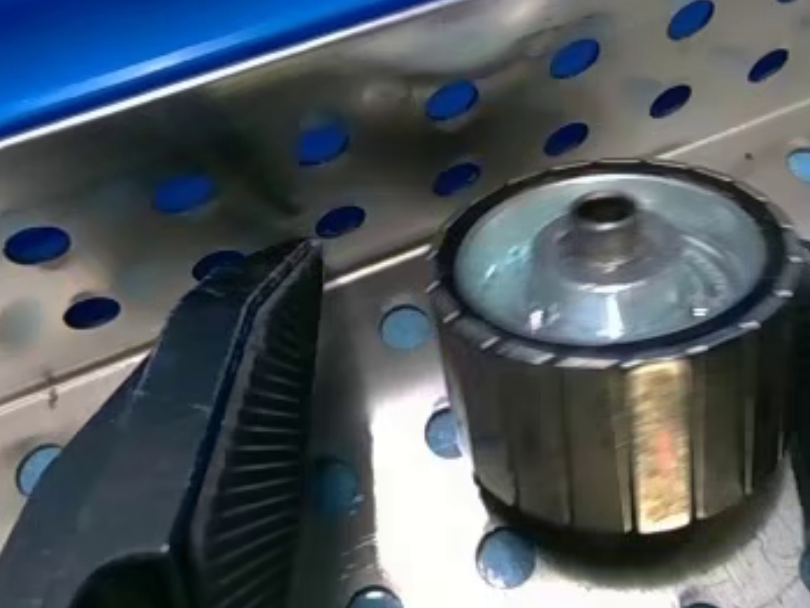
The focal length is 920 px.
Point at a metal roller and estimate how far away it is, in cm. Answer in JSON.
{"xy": [611, 293], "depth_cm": 8.3}
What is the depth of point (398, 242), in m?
0.115
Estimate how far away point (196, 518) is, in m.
0.063
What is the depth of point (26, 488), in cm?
10.3
